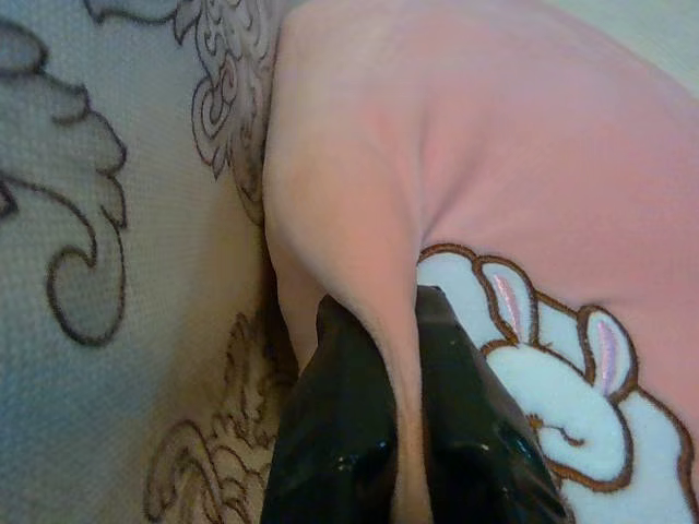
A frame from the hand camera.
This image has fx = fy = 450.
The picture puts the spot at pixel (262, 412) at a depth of 13.6 cm.
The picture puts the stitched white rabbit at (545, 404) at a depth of 9.5 cm.
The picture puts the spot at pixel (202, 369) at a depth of 11.0 cm.
